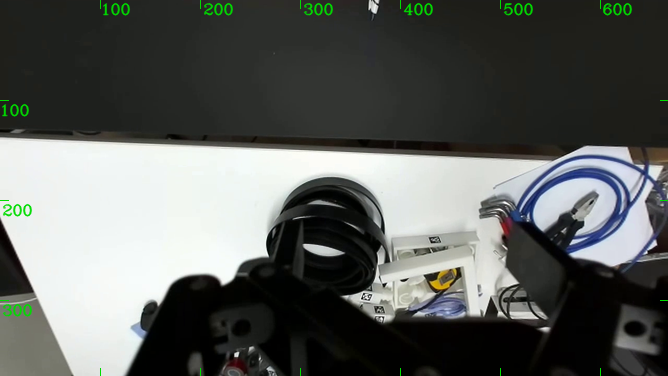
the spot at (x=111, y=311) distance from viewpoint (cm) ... 84.4
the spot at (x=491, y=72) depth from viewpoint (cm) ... 57.0
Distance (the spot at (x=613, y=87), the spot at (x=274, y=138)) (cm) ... 54.0
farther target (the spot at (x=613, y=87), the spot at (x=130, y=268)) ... spot at (x=130, y=268)
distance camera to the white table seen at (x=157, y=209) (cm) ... 71.2
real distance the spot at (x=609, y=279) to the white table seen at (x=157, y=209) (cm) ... 72.8
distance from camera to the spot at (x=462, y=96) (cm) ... 58.8
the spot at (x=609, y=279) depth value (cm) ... 11.2
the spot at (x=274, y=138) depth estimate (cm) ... 66.1
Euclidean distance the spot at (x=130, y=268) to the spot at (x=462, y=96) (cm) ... 71.3
